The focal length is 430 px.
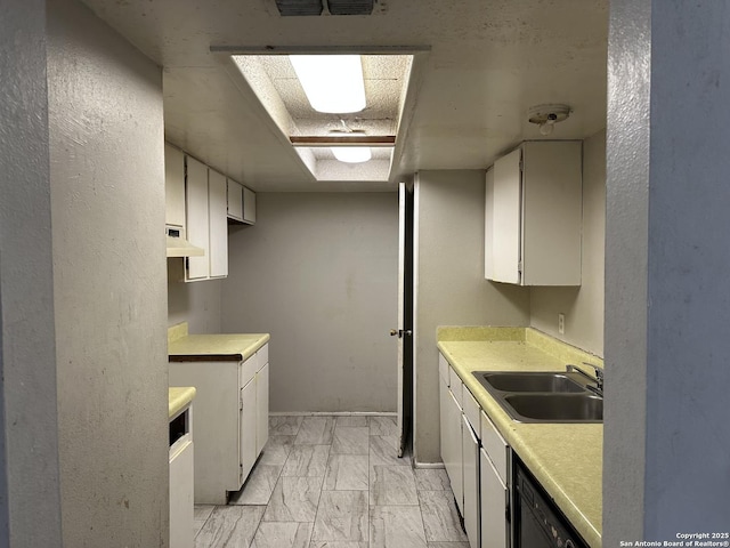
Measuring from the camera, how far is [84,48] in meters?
1.06

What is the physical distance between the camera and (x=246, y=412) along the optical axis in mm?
2818

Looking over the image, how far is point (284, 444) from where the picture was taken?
3541 mm

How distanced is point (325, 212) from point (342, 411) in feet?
6.41

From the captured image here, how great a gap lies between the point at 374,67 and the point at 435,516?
96.4 inches

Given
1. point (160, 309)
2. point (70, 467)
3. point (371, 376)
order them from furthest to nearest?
point (371, 376), point (160, 309), point (70, 467)

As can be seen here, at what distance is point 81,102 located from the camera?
104cm

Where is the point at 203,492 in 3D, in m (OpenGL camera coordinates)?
(-1.00, -1.35, -2.65)

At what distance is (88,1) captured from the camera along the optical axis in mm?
1060

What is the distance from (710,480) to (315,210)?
3.79 metres

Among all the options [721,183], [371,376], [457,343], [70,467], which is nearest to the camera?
[721,183]

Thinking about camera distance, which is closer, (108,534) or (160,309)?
(108,534)

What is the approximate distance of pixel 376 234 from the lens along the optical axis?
4.18 meters

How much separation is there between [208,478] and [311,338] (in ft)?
5.72

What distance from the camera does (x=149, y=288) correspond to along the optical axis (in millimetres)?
1369

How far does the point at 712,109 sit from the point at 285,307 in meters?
3.85

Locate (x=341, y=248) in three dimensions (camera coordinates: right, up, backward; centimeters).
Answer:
(-23, 25, -420)

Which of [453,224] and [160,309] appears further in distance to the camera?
[453,224]

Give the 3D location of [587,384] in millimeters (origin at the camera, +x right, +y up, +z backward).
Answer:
(1039, -513, -1996)

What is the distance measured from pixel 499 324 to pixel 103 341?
257cm

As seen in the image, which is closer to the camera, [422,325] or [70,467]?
[70,467]

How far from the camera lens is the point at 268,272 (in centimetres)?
419

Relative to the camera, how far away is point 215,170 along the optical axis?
121 inches
